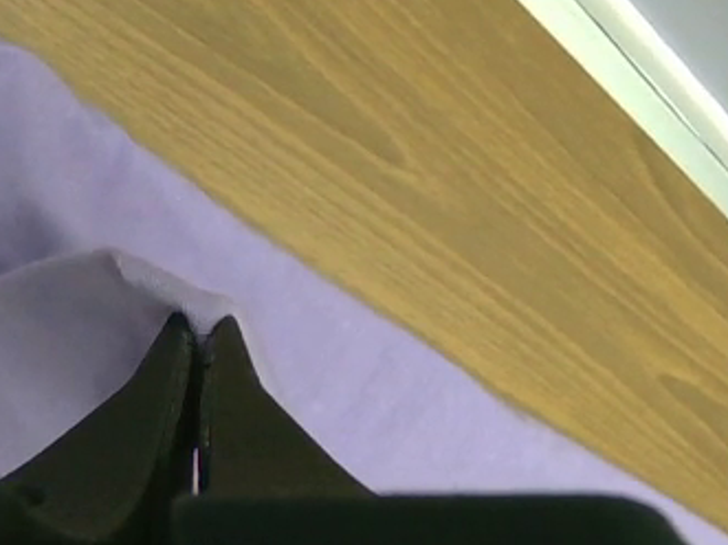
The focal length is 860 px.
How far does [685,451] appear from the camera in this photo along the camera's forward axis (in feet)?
1.202

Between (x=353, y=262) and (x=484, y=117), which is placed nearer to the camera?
(x=353, y=262)

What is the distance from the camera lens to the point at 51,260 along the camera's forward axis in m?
0.206

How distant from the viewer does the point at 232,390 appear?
0.106 metres

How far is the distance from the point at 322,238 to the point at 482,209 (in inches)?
2.48

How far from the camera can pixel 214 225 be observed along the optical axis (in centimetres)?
24.1

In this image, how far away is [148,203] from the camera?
0.227m

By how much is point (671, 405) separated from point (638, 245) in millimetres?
68

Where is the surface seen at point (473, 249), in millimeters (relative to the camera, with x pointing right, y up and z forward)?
(36, 8, 296)

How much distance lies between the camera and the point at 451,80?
0.284 meters

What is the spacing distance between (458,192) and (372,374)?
0.218 ft

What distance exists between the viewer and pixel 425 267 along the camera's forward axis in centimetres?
28.5

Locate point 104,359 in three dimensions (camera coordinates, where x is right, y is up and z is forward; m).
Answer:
(-0.067, -0.023, 0.218)

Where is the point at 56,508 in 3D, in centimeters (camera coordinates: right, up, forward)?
(-2.6, -2.0, 7.0)

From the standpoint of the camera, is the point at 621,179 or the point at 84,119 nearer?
the point at 84,119

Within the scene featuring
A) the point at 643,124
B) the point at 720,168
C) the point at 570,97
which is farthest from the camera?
the point at 720,168

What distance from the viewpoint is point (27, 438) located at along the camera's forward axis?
0.212 meters

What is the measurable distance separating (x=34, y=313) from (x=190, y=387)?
0.375ft

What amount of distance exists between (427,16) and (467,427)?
136 mm

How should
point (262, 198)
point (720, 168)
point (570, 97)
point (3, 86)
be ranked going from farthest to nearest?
point (720, 168) → point (570, 97) → point (262, 198) → point (3, 86)

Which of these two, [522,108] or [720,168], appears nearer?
[522,108]

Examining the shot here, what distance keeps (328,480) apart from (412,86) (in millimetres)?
210

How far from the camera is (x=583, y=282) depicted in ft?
1.069
